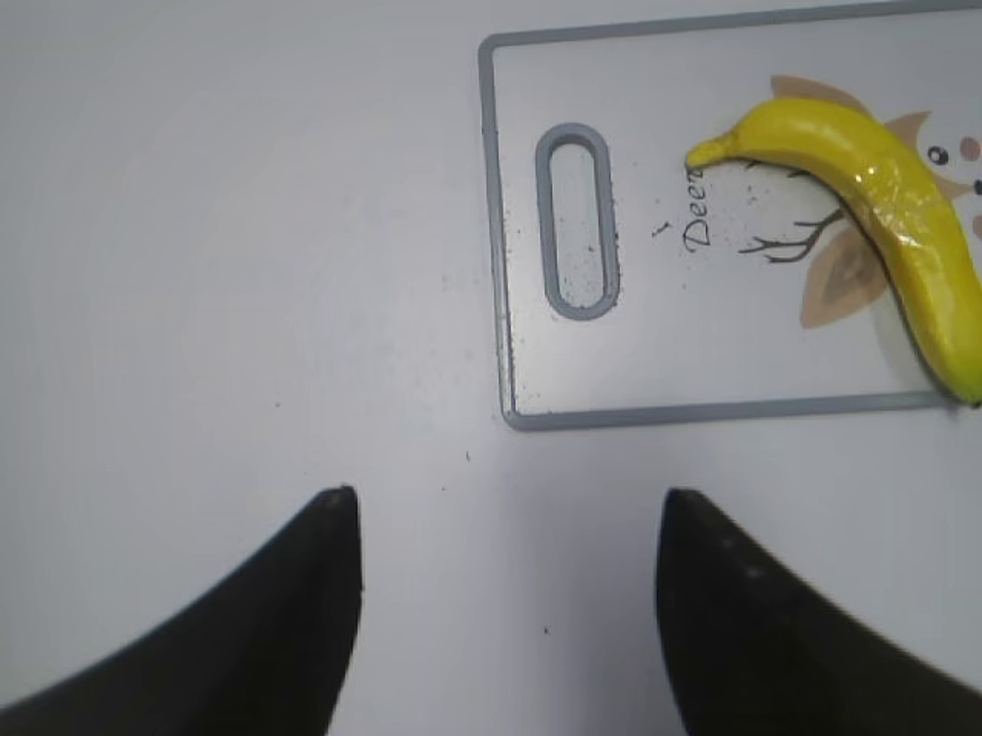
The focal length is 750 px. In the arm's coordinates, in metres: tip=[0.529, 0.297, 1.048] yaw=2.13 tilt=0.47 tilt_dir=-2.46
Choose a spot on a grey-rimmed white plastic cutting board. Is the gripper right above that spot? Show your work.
Grey-rimmed white plastic cutting board: at (691, 313)
Going straight down, the gripper lands at: (533, 464)
Error right in the image ≈ 0.085 m
Error up in the image ≈ 0.081 m
Image right, in the arm's axes = (cos(yaw), sin(yaw)) = (cos(2.13), sin(2.13)) = (-0.531, 0.848)
Image up, in the arm's axes = (-sin(yaw), cos(yaw)) = (-0.848, -0.531)
Move = error right × image right + error up × image up = 0.085 × (-0.531, 0.848) + 0.081 × (-0.848, -0.531) = (-0.114, 0.029) m
New position = tip + move = (0.529, 0.297) + (-0.114, 0.029) = (0.415, 0.326) m
Distance to move = √((-0.114)² + 0.029²) = 0.118 m
Lined up (within 0.02 m)? 0.118 ≥ 0.02, so no
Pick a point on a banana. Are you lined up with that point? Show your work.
Banana: at (826, 138)
Going straight down, the gripper lands at: (533, 464)
Error right in the image ≈ 0.145 m
Error up in the image ≈ 0.164 m
Image right, in the arm's axes = (cos(yaw), sin(yaw)) = (cos(2.13), sin(2.13)) = (-0.531, 0.848)
Image up, in the arm's axes = (-sin(yaw), cos(yaw)) = (-0.848, -0.531)
Move = error right × image right + error up × image up = 0.145 × (-0.531, 0.848) + 0.164 × (-0.848, -0.531) = (-0.216, 0.036) m
New position = tip + move = (0.529, 0.297) + (-0.216, 0.036) = (0.313, 0.333) m
Distance to move = √((-0.216)² + 0.036²) = 0.219 m
Lined up (within 0.02 m)? 0.219 ≥ 0.02, so no
